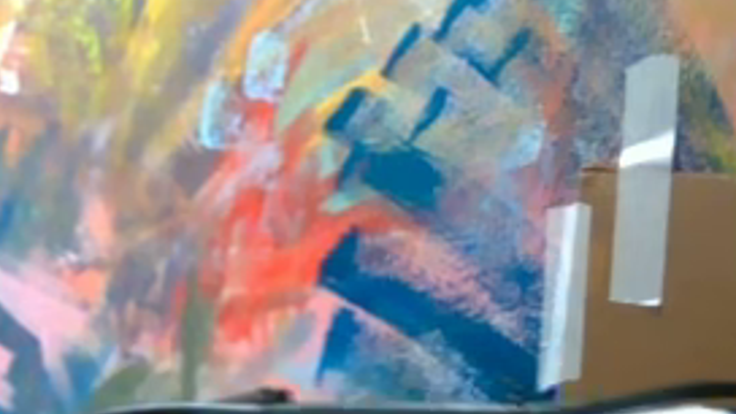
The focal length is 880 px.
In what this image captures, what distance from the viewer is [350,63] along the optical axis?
0.93 m

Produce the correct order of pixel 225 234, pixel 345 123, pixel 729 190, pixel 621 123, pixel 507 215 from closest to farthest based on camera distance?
pixel 729 190 → pixel 621 123 → pixel 507 215 → pixel 345 123 → pixel 225 234

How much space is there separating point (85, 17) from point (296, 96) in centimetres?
30.6

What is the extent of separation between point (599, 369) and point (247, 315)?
1.340ft

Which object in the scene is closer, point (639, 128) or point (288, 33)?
point (639, 128)

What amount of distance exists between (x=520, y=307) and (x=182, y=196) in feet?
1.39

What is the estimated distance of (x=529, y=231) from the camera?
2.754 ft

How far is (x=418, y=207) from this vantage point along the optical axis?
0.90m

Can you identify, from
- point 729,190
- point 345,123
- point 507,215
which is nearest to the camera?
point 729,190

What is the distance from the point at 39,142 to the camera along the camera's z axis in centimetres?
116.0

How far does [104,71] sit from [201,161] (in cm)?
17.1

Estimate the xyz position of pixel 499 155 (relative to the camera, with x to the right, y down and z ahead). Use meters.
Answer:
(0.129, -0.049, 0.854)

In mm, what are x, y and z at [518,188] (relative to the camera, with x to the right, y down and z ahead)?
(146, -18, 845)

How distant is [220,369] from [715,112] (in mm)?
612

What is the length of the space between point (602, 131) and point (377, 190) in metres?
0.24

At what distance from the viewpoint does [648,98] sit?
2.552 ft

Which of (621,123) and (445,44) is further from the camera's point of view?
(445,44)

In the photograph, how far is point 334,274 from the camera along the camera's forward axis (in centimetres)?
95.4

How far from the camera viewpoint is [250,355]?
1010 millimetres

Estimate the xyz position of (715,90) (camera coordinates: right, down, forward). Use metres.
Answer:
(0.305, -0.103, 0.748)

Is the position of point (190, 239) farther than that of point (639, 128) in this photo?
Yes

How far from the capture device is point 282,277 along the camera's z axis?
0.99 metres

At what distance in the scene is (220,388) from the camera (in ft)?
3.38
